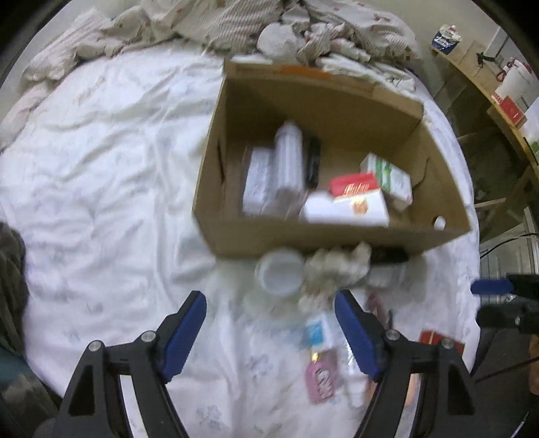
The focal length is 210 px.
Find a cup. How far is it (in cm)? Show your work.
Location: (279, 271)
Edges: (277, 296), (281, 248)
Size in pixels = sqrt((281 - 277)^2 + (296 - 248)^2) = 48 px
Physical size ≈ 3.8 cm
Depth = focal length * physical size / size in pixels = 210 * 3.8 / 48 = 16.6 cm
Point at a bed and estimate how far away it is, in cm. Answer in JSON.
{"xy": [101, 175], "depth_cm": 22.0}
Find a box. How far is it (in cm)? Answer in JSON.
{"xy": [337, 232], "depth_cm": 13.8}
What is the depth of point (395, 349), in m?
0.06
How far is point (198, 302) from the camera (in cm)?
9.8
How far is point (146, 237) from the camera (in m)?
0.20
